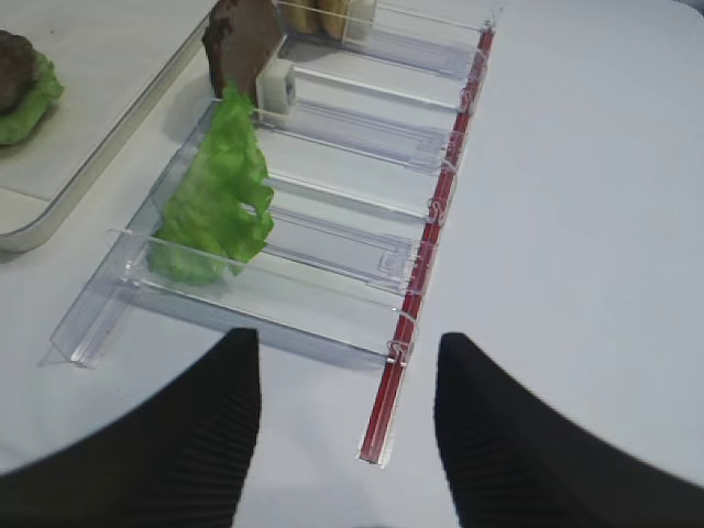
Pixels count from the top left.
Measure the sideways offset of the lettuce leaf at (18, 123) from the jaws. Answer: 8.8in left
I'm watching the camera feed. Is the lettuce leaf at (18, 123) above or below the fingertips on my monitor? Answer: Above
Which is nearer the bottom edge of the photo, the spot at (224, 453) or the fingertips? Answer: The spot at (224, 453)
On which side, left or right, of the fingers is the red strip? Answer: Right
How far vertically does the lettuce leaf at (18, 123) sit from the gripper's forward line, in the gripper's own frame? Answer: 0.5in up
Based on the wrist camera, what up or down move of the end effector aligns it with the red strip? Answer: 4.8in down
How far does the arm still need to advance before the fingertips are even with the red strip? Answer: 5.2in
